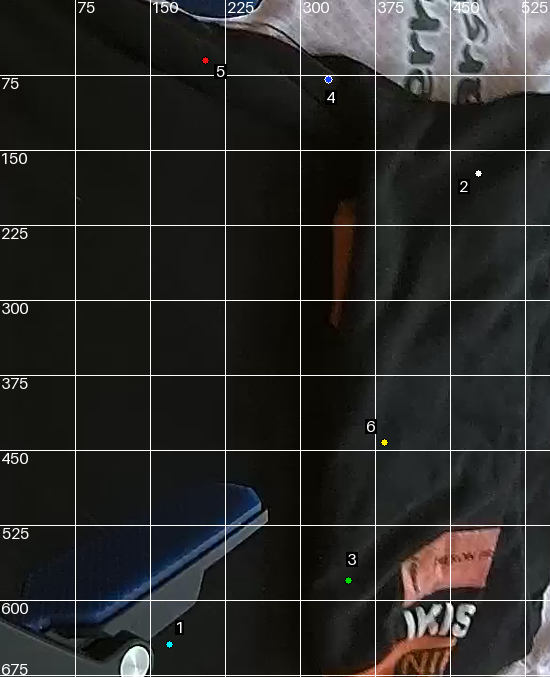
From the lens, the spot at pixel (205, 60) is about 0.17 m away.
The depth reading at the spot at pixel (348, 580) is 0.26 m.
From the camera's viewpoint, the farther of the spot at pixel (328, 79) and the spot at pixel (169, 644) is the spot at pixel (169, 644).
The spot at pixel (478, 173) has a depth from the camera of 0.22 m.
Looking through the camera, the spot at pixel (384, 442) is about 0.24 m away.
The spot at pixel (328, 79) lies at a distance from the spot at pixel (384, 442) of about 0.15 m.
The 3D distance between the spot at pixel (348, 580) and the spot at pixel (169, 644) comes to 0.09 m.
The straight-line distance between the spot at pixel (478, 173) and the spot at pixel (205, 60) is 0.12 m.
